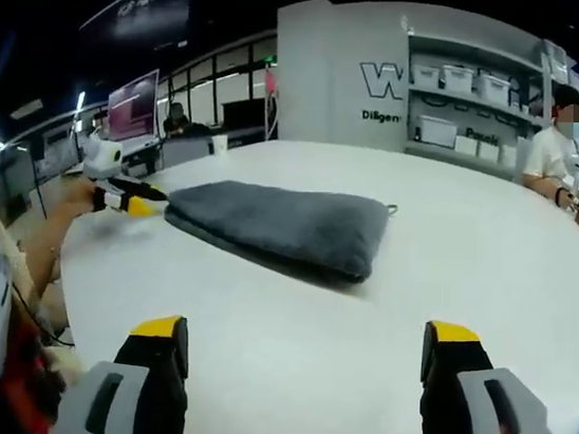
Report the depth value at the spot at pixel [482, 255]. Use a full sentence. The camera sees the spot at pixel [482, 255] at a depth of 242 millimeters.
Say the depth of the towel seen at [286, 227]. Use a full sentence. In this image, the depth of the towel seen at [286, 227] is roughly 279 millimeters.
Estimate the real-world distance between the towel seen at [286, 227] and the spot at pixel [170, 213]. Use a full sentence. The spot at pixel [170, 213] lies at a distance from the towel seen at [286, 227] of about 235 millimeters.
